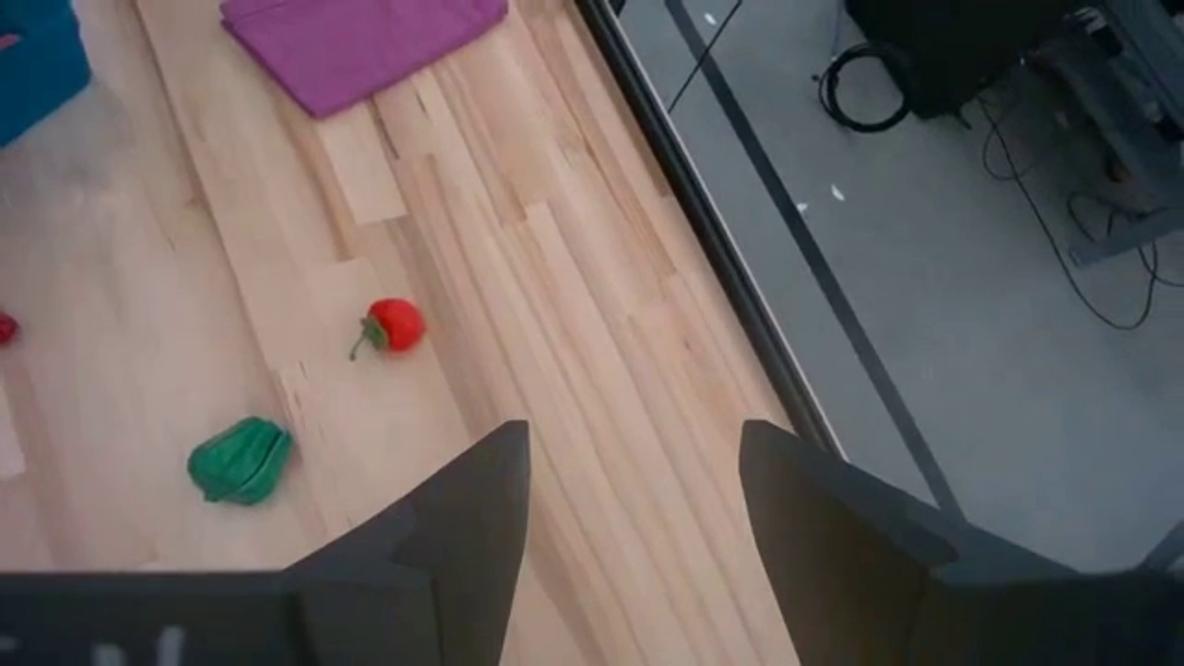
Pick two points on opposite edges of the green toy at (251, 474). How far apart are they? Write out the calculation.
Physical size ≈ 4.8 cm
Opposite edges: (226, 431), (265, 498)
Size in the image = √((265 − 226)² + (498 − 431)²) = 78 px
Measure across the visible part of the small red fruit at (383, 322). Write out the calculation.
Physical size ≈ 3.6 cm
Opposite edges: (379, 300), (389, 349)
Size in the image = √((389 − 379)² + (349 − 300)²) = 50 px
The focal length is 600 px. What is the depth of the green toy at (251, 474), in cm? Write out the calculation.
Depth = focal length × physical size / size in the image = 600 × 4.8 / 78 = 36.9 cm
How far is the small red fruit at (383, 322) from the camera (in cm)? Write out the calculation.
Depth = focal length × physical size / size in the image = 600 × 3.6 / 50 = 43.2 cm
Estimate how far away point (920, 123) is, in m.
2.21
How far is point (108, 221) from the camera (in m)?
0.41
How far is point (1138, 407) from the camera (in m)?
2.15
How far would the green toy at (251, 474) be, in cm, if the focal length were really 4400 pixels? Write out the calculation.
Depth = focal length × physical size / size in the image = 4400 × 4.8 / 78 = 270.8 cm
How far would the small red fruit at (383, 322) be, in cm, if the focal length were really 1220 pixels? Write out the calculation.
Depth = focal length × physical size / size in the image = 1220 × 3.6 / 50 = 87.8 cm
